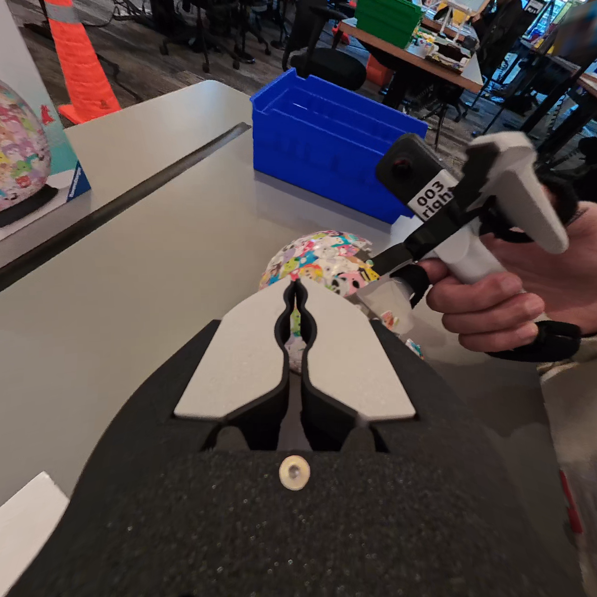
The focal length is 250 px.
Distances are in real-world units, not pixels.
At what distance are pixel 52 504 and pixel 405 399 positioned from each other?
0.24 meters

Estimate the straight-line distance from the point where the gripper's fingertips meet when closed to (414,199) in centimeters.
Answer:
16.4

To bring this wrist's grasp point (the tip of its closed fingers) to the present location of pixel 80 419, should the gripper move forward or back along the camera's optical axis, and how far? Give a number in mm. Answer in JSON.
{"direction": "forward", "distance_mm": 51}

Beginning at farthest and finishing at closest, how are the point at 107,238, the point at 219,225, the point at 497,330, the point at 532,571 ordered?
1. the point at 219,225
2. the point at 107,238
3. the point at 497,330
4. the point at 532,571

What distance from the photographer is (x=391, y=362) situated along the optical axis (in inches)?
3.06

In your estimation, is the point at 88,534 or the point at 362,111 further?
the point at 362,111

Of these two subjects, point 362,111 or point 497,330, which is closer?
point 497,330

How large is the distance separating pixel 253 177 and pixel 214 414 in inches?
17.05

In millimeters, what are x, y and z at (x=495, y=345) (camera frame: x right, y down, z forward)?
(144, 34, 183)

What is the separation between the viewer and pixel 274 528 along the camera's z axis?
4.2cm

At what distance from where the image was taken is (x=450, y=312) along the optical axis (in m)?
0.19

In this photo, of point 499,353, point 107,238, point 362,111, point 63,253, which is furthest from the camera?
point 362,111

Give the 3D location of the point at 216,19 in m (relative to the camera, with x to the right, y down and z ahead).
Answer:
(-0.839, -2.848, 2.556)

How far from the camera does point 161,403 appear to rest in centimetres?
6.6

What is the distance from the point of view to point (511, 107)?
4218 mm

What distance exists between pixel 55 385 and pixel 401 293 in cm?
28.3

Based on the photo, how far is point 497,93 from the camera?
4305mm

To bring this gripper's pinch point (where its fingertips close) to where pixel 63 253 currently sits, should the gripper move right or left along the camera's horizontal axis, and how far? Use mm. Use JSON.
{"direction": "left", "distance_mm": 248}

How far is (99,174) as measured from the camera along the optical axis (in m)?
0.34

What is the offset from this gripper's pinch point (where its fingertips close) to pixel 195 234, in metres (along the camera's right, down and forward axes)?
(-0.132, -0.073, 0.180)

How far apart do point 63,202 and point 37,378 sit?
0.21 metres

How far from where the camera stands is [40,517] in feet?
0.53

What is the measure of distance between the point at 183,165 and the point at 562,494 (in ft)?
2.05

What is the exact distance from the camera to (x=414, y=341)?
0.31 m

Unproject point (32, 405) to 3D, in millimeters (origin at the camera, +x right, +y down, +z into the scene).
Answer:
(-203, 82, 191)

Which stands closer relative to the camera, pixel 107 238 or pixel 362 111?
pixel 107 238

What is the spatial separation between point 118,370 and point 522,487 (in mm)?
400
